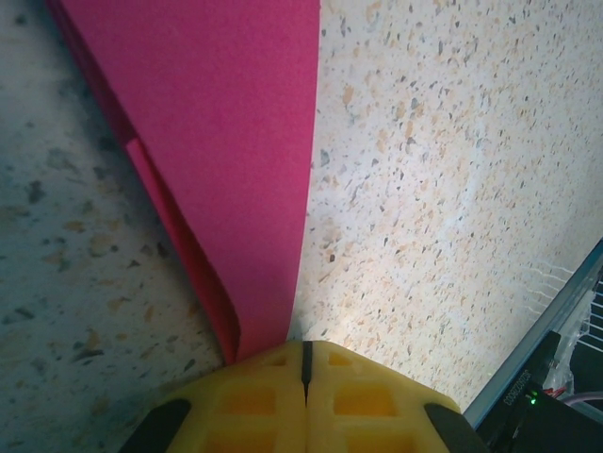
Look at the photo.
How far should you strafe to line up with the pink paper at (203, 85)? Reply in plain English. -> To line the gripper up with the pink paper at (203, 85), it needs to move 15 mm to the left.
